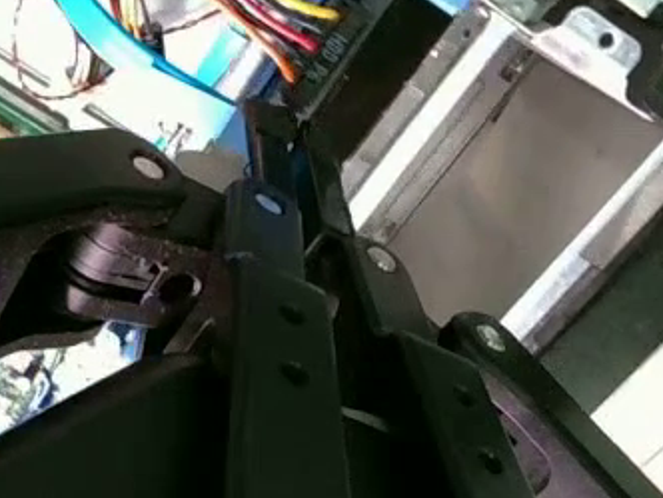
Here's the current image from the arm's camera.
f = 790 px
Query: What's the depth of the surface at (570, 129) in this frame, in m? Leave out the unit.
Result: 0.249
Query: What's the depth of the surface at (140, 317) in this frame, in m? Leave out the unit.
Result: 0.110
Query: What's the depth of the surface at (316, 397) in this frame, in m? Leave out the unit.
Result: 0.083
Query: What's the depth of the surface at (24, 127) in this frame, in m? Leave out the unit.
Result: 0.305
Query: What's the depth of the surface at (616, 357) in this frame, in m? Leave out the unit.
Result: 0.176
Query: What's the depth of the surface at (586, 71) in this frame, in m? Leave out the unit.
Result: 0.184
